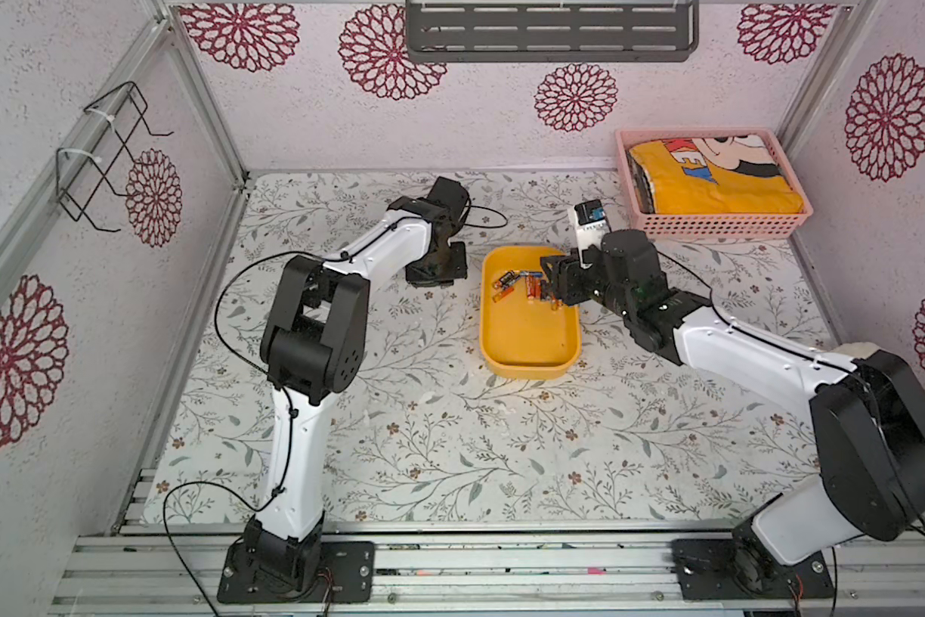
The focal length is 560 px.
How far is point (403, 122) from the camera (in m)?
1.181
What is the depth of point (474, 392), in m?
0.924
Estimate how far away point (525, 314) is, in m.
1.021
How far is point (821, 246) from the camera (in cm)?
113.4
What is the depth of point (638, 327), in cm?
67.2
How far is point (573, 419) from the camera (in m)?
0.895
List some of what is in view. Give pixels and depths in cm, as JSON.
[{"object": "pink perforated plastic basket", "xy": [679, 183], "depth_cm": 109.1}, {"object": "yellow cartoon towel", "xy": [743, 174], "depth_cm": 114.2}]
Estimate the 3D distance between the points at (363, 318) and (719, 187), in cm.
80.2
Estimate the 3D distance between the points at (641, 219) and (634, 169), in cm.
17.0
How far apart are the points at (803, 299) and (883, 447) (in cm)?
64.9
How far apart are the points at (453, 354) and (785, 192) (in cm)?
71.9
